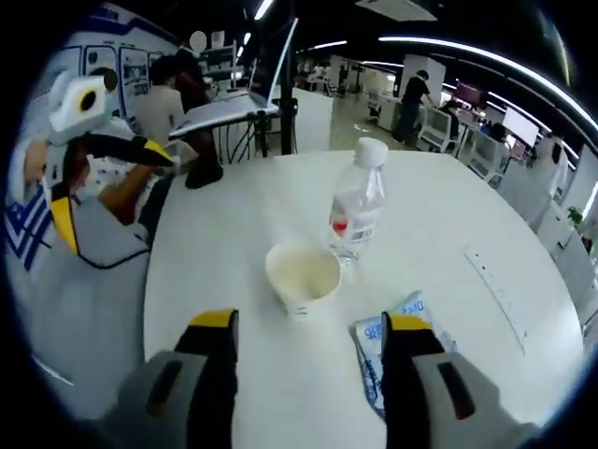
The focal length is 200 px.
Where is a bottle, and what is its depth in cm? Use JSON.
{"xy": [358, 201], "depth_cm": 19.4}
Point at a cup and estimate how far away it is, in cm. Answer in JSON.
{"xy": [304, 271], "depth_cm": 21.6}
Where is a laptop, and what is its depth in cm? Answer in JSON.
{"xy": [225, 111], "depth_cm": 39.5}
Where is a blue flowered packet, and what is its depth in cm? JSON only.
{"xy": [366, 331], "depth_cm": 19.9}
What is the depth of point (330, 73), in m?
4.054
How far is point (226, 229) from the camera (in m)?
0.315
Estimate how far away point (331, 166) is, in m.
0.497
